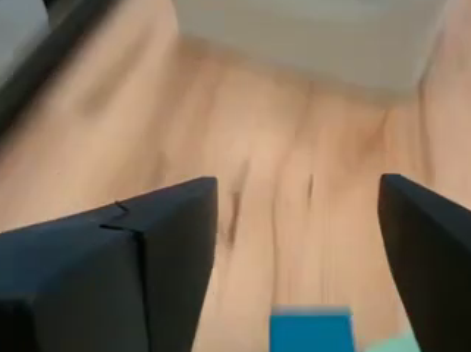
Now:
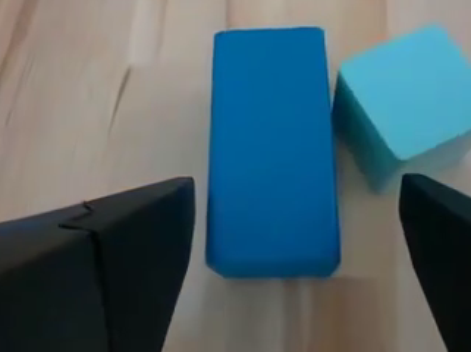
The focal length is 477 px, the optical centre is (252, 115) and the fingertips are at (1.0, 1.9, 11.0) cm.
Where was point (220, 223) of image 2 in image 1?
out of view
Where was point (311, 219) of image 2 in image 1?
out of view
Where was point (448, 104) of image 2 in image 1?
out of view
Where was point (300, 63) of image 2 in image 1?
[331, 343]
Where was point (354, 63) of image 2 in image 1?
out of view
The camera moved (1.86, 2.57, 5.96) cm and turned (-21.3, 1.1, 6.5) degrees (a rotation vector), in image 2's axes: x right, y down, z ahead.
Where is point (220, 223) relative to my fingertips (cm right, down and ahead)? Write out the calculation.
In image 1: out of view, so can't triangulate
Depth by eye ≈ 10.1 cm
Right of the camera = (x - centre x) × depth / focal length = (220 - 252) × 10.1 / 477 = -0.7 cm
Down from the camera = (y - centre y) × depth / focal length = (223 - 115) × 10.1 / 477 = 2.3 cm
From the fingertips = (right, down, depth) - fingertips = (-0.7, 2.3, 10.1) - (1.0, 1.9, 11.0) = (-1.7, 0.4, -0.9) cm
Would closing now pinch that exact spot? yes
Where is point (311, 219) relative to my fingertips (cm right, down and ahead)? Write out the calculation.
In image 1: out of view, so can't triangulate
Depth by eye ≈ 10.1 cm
Right of the camera = (x - centre x) × depth / focal length = (311 - 252) × 10.1 / 477 = 1.2 cm
Down from the camera = (y - centre y) × depth / focal length = (219 - 115) × 10.1 / 477 = 2.2 cm
From the fingertips = (right, down, depth) - fingertips = (1.2, 2.2, 10.1) - (1.0, 1.9, 11.0) = (0.2, 0.3, -0.9) cm
Would closing now pinch that exact spot? yes
